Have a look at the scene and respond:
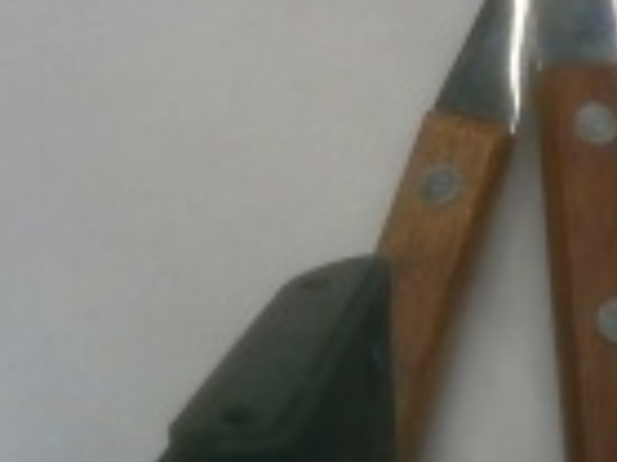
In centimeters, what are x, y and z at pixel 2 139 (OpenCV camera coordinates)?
(-4.9, -1.5, 18.0)

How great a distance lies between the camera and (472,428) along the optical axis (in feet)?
0.441

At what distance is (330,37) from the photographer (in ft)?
0.526

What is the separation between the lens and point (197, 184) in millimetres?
163

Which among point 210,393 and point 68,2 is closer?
point 210,393

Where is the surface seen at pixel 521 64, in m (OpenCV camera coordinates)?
(0.031, -0.024, 0.137)

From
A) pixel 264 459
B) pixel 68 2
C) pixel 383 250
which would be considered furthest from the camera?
pixel 68 2

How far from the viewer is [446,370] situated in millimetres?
138

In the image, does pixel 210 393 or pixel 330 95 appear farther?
pixel 330 95

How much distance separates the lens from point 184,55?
0.170m

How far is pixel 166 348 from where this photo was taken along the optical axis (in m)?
0.157

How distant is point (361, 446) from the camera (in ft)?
0.284

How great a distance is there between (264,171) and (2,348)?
50mm

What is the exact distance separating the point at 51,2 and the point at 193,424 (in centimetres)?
12.7

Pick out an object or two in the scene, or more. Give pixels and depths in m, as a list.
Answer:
- wooden-handled steel fork [441, 202]: 0.132 m
- wooden-handled steel knife [610, 326]: 0.118 m

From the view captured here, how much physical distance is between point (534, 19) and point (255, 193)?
0.169 ft

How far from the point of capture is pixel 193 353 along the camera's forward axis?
0.155 metres

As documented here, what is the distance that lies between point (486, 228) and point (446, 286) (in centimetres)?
1.1
